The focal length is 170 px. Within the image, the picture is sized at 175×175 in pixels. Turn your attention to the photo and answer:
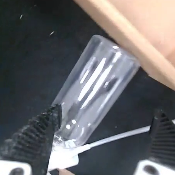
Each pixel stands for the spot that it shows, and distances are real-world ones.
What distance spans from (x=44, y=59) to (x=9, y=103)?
0.056 m

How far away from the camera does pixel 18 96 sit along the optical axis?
0.160 meters

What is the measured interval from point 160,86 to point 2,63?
144mm

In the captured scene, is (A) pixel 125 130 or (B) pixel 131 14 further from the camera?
(A) pixel 125 130

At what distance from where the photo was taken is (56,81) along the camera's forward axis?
0.158 metres

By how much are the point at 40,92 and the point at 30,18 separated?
65mm

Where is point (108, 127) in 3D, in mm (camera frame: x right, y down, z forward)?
(21, 39, 176)

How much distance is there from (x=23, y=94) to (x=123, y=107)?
9.5 centimetres

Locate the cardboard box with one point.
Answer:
[138,33]

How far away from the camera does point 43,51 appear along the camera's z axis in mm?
150

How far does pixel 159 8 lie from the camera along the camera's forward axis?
145 mm

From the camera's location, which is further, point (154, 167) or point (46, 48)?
point (46, 48)

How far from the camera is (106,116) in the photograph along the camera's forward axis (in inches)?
6.78

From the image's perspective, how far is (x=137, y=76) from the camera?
0.161m

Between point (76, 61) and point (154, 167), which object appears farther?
point (76, 61)

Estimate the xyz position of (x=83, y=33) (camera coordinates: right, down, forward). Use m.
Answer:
(-0.004, -0.046, 0.147)

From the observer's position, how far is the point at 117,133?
179 millimetres

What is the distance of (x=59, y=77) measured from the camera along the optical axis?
15.7cm
